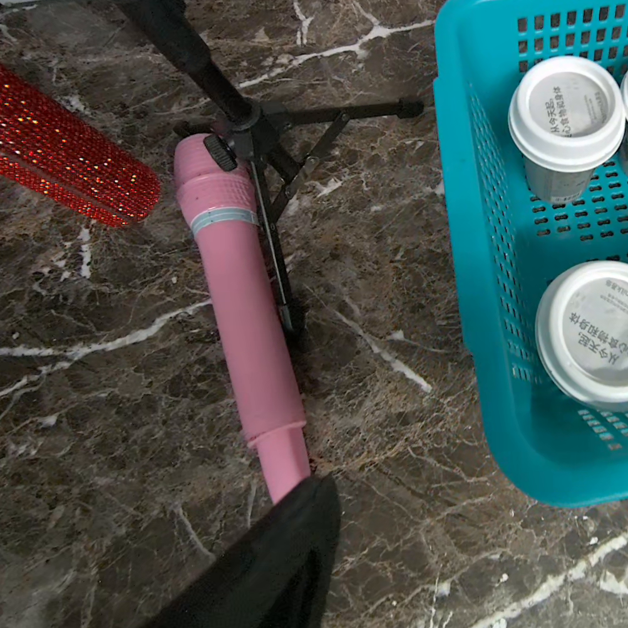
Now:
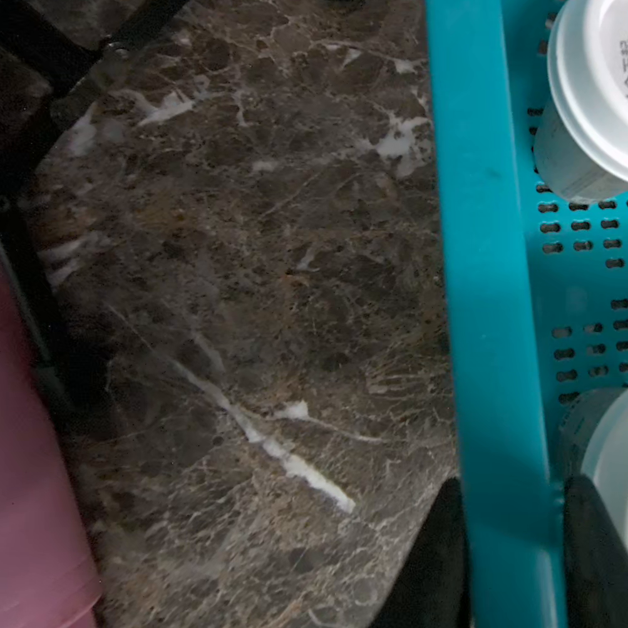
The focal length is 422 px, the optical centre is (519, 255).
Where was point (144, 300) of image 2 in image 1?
[321, 281]
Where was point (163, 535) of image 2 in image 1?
[333, 401]
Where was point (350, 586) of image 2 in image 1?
[431, 435]
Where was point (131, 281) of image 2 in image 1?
[315, 273]
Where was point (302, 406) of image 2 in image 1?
[400, 333]
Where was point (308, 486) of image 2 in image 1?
[405, 377]
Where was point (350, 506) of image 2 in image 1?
[429, 388]
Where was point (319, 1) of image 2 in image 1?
[401, 120]
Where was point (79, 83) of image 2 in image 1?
[295, 178]
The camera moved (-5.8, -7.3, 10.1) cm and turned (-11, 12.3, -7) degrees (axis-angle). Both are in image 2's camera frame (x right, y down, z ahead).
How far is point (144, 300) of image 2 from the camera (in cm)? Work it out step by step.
Match in image 1: (321, 281)
Lens distortion: small
With the camera's turn undone = (321, 281) rotated by (11, -12.3, 7) degrees = (195, 163)
Disparity in y = 163 − 300 = -137 px
Pixels from centre = 163 − 255 = -92 px
Depth = (focal length × move down − pixels from centre × move ahead) ÷ disparity = (422 × (-7.3) − (-92) × 10.1) ÷ (-137) = (-3080.6 − (-929.2)) ÷ (-137) = -2151.4 ÷ (-137) = 15.7 cm
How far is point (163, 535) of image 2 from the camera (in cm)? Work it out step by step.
Match in image 1: (333, 401)
Lens distortion: small, but non-square pixels can throw off triangulation
Depth by eye ≈ 14.8 cm
